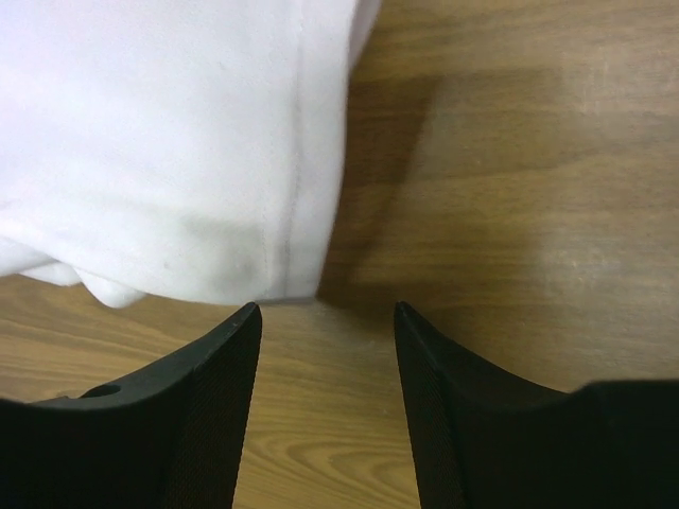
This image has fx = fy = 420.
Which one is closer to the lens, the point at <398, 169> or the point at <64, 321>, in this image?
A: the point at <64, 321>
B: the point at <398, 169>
B: the point at <398, 169>
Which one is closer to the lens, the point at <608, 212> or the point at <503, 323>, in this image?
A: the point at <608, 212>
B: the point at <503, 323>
A: the point at <608, 212>
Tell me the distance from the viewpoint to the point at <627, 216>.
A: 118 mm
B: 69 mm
A: 118 mm
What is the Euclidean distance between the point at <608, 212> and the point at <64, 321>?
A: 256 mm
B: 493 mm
A: 256 mm
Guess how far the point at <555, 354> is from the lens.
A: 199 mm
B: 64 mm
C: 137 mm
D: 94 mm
C: 137 mm
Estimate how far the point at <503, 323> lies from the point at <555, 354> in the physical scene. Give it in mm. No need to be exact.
19 mm
